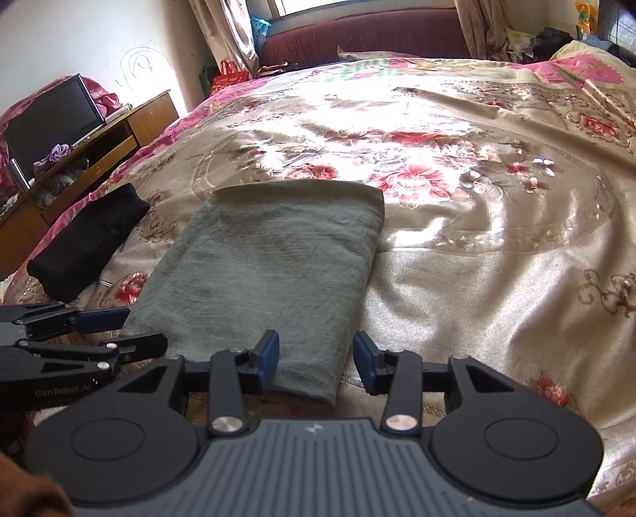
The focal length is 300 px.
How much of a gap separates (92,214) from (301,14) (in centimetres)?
235.3

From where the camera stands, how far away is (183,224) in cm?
39.3

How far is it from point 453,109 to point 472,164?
0.811 ft

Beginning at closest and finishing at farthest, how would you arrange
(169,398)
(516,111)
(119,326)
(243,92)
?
(169,398) < (119,326) < (516,111) < (243,92)

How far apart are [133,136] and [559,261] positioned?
1703 millimetres

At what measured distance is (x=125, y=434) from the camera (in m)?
0.045

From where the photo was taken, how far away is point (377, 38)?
1.615 meters

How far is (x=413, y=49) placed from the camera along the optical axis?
5.165 ft

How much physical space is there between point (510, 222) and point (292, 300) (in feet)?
0.756

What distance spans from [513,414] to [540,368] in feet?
0.463

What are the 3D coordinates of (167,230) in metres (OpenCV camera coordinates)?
(-0.220, -0.057, 0.402)

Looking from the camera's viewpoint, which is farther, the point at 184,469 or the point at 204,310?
the point at 204,310

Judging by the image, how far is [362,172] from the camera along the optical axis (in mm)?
373

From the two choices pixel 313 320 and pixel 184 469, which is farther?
pixel 313 320

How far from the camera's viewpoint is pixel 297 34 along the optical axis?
5.788 feet

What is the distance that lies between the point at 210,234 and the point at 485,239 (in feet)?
0.872

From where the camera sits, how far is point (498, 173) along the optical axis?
1.024ft

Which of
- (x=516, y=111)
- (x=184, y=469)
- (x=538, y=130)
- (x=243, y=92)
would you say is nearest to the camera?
(x=184, y=469)

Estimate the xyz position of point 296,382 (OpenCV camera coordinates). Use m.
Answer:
(-0.010, 0.060, 0.148)

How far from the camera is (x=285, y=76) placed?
1134mm

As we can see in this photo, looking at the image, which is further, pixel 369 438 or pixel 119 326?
pixel 119 326

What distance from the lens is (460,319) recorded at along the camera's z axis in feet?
0.642

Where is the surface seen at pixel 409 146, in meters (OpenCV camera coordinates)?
(0.145, -0.186, 0.406)
